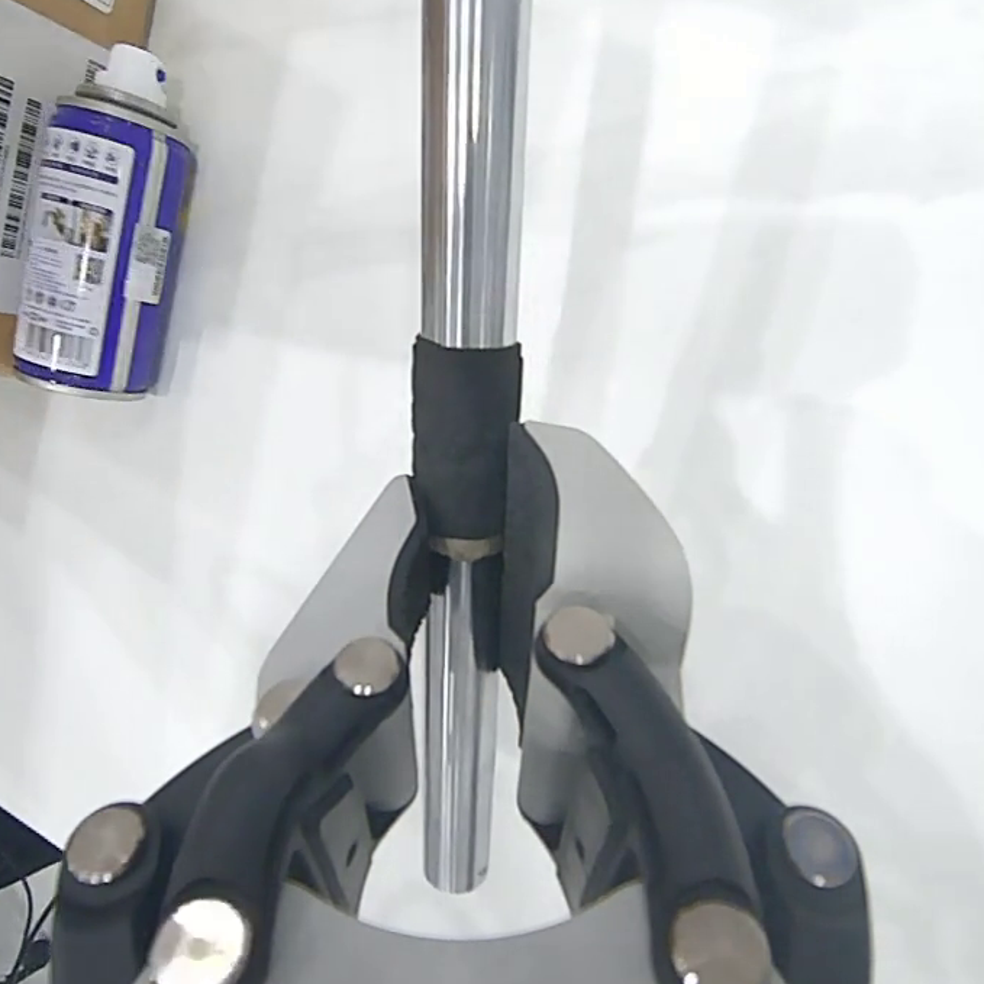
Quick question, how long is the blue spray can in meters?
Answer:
I'd say 0.125 meters.
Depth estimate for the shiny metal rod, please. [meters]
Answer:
I'd estimate 0.088 meters.
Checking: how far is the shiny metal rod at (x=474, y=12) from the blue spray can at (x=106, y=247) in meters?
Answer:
Roughly 0.198 meters.
